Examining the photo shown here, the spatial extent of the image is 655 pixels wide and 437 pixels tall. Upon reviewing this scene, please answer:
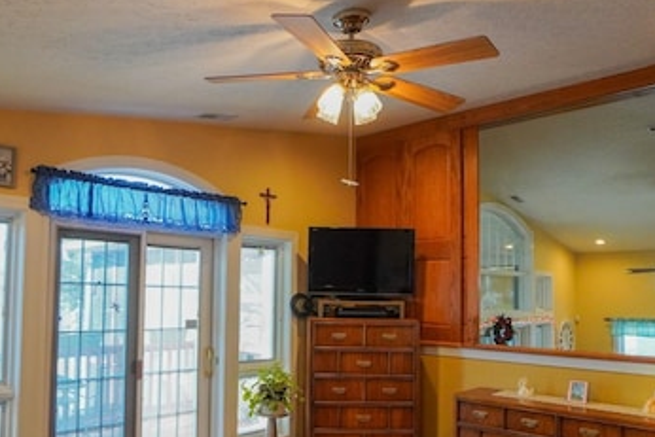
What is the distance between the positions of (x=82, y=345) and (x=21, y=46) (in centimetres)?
202

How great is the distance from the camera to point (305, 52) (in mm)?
3074

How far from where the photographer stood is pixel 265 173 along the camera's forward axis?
4811 millimetres

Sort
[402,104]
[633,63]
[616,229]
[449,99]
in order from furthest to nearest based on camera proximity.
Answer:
[616,229], [402,104], [633,63], [449,99]

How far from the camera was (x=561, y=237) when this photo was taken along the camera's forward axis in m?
7.65

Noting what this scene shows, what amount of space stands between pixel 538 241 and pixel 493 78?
4.03 metres

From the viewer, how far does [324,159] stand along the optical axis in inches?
205

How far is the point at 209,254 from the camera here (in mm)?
4486

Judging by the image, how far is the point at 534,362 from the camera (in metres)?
4.31

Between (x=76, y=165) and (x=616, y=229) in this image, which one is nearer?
(x=76, y=165)

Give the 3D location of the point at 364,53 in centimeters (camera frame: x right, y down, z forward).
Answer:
(15, -69, 253)

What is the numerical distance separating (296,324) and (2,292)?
2.32 meters

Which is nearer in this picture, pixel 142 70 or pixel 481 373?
pixel 142 70

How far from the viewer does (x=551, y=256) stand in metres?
7.61

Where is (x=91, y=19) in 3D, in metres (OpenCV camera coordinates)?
(-1.00, -0.83, 2.42)

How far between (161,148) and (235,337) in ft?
5.12

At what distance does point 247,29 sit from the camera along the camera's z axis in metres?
2.71

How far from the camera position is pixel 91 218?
369 cm

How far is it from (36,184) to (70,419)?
157 centimetres

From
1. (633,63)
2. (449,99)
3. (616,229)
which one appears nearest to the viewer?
(449,99)

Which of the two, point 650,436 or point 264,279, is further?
point 264,279

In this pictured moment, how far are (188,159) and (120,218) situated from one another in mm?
778

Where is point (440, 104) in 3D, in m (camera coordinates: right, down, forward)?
(0.55, -0.55, 2.94)
